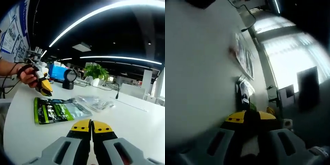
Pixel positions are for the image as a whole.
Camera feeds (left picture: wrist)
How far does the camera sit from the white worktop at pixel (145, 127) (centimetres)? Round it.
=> Estimated at 14 cm.
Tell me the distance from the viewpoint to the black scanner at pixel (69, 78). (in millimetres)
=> The depth is 480 mm.
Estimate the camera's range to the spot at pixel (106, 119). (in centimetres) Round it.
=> Around 20 cm.
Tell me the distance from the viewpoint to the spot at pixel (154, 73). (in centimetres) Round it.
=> That's 333 cm.
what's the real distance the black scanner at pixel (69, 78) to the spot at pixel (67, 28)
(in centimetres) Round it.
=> roughly 288 cm
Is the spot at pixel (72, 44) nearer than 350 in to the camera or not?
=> yep
